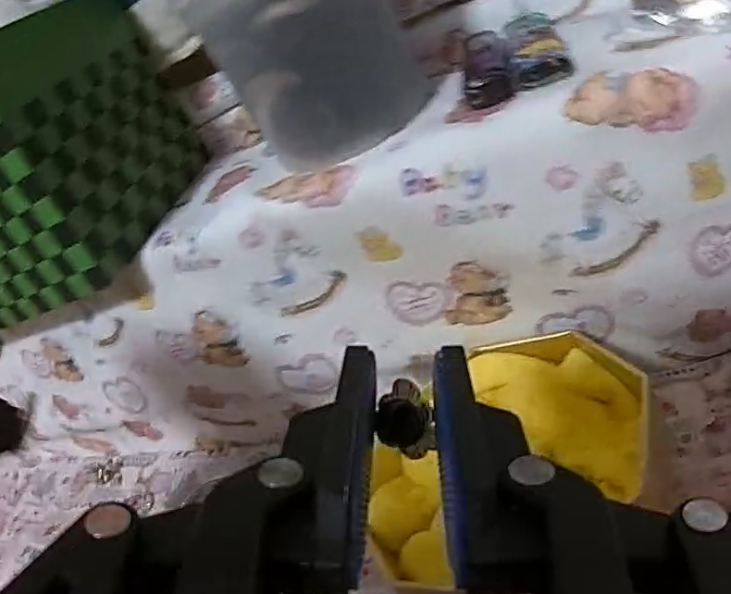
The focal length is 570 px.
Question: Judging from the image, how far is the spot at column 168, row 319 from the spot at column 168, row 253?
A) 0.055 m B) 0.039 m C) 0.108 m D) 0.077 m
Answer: B

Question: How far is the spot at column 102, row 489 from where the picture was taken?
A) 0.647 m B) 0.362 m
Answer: B

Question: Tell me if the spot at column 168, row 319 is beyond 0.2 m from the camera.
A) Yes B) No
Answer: A

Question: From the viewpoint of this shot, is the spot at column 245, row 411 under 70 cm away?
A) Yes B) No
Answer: A

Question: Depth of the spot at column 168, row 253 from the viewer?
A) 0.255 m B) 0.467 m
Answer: A

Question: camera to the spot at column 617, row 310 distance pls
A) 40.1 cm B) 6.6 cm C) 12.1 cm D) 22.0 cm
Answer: D

